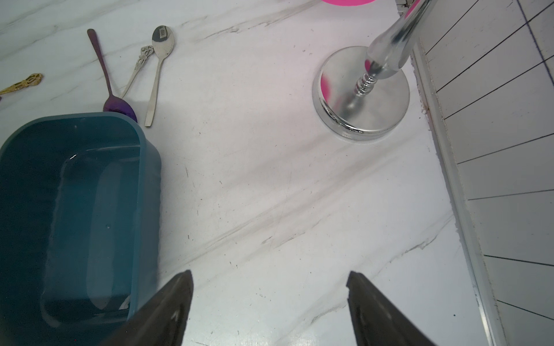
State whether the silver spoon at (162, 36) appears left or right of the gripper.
Left
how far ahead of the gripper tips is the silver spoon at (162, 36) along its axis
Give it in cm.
31.9 cm
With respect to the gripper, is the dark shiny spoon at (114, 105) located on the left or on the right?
Left
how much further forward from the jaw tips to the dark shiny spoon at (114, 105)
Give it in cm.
23.2 cm
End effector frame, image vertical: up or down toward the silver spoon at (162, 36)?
Up
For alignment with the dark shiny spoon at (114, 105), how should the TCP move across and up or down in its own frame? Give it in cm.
23.0 cm left / 4.4 cm up
